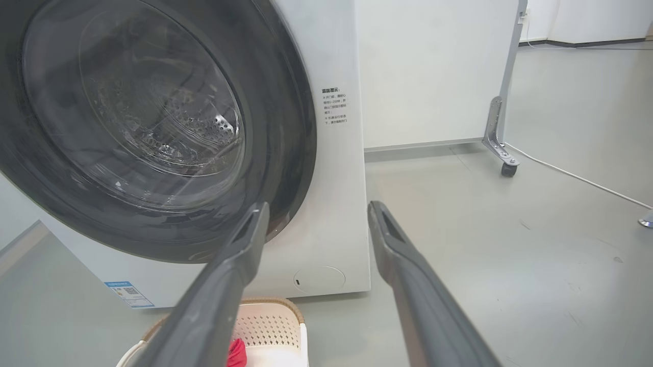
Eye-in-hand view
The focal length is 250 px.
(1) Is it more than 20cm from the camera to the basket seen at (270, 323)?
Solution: yes
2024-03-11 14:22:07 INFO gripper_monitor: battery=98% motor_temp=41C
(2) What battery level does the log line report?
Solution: 98%
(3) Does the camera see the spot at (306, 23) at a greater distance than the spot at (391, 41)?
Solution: no
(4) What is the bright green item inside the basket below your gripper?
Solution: The item in the basket is red, not green.
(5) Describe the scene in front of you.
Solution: A white front-loading washing machine with a large dark round door stands on a pale grey floor. Below it, between your gripper fingers and to the left, is a light-coloured basket with a red item inside. To the right there is a white panel on a grey metal stand with a caster, and a white cable runs across the floor.
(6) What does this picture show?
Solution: Your two gripper fingers reach towards a white front-loading washing machine, with a light basket holding something red on the floor near it.
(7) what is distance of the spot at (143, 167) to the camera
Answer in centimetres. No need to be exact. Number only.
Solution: 42
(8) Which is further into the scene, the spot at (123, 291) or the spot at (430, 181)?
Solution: spot at (430, 181)
